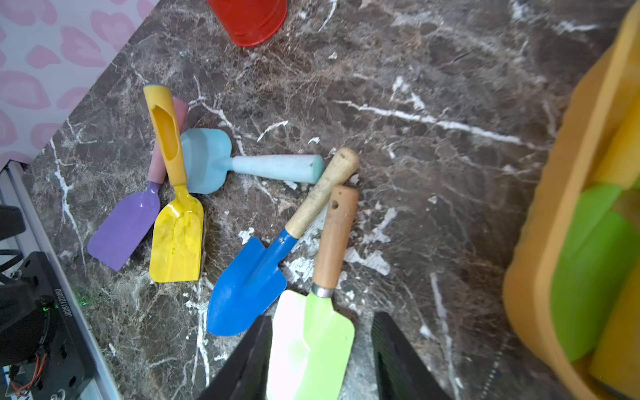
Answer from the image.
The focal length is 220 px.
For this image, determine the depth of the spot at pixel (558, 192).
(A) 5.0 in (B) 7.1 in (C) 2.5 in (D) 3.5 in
A
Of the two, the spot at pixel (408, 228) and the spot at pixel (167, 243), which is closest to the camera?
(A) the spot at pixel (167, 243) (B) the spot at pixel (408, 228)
B
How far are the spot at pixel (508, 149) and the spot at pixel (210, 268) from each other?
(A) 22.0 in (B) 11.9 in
B
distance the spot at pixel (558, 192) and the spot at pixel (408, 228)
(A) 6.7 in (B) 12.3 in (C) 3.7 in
C
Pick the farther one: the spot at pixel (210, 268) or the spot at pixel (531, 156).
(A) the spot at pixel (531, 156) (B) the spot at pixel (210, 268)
B
